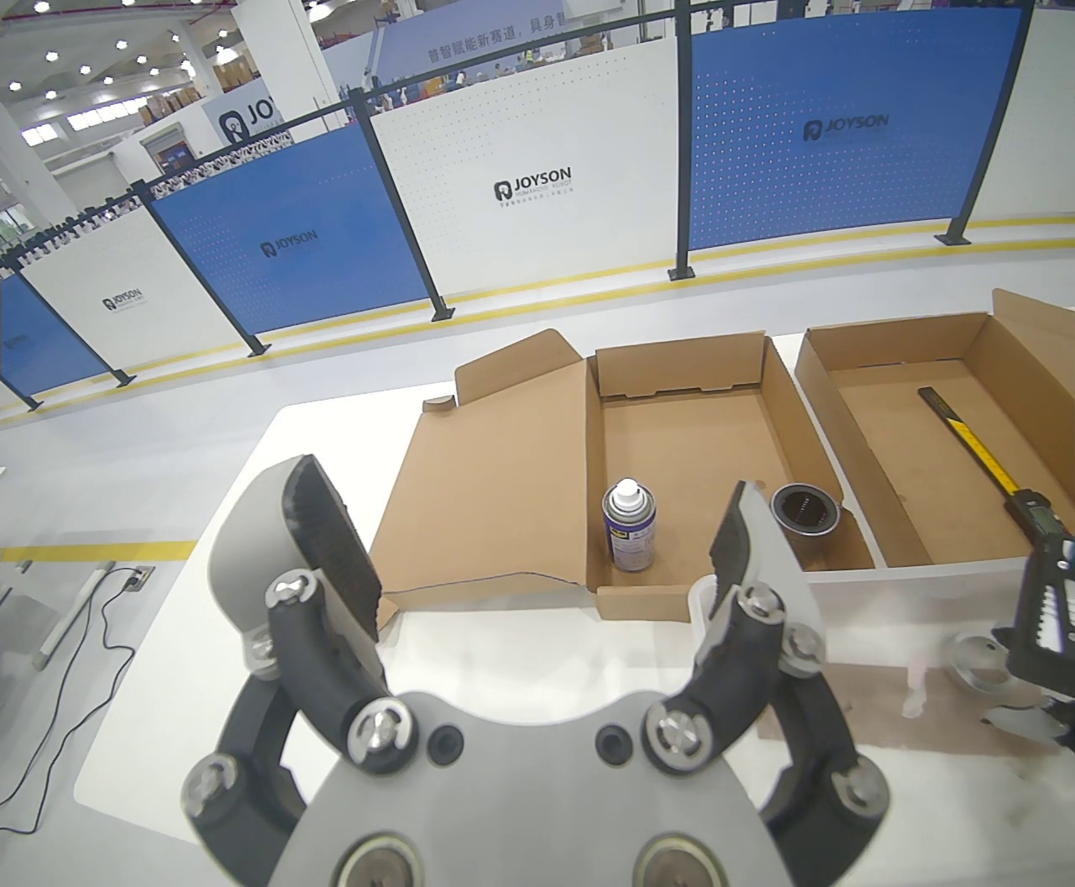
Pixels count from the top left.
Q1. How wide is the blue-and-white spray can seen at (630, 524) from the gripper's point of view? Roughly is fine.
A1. Something like 4 cm.

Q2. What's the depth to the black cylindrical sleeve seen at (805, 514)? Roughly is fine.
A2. 33 cm or so.

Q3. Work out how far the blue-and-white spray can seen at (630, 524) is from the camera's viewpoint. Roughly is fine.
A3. Somewhere near 32 cm.

